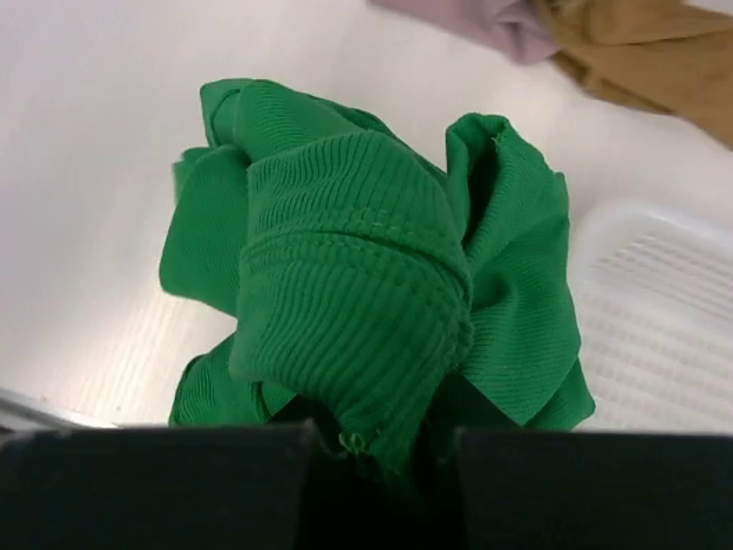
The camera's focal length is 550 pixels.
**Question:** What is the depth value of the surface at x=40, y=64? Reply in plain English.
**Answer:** The picture puts the surface at x=40, y=64 at a depth of 15.9 inches.

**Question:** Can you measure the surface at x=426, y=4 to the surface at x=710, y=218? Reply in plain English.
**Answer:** The distance separating the surface at x=426, y=4 and the surface at x=710, y=218 is roughly 11.5 inches.

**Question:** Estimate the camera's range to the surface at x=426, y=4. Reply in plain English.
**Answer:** The depth of the surface at x=426, y=4 is 16.6 inches.

